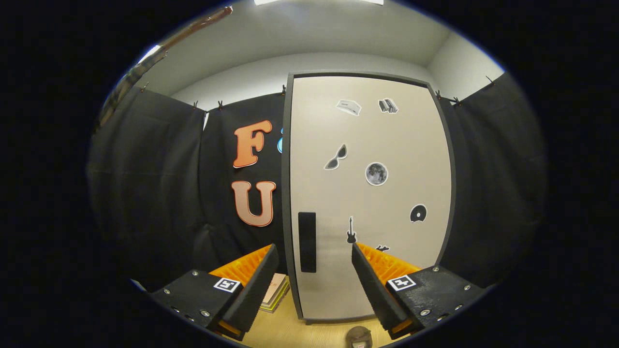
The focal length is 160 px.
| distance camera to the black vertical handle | 26.6 centimeters |
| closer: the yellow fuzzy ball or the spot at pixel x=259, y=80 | Not visible |
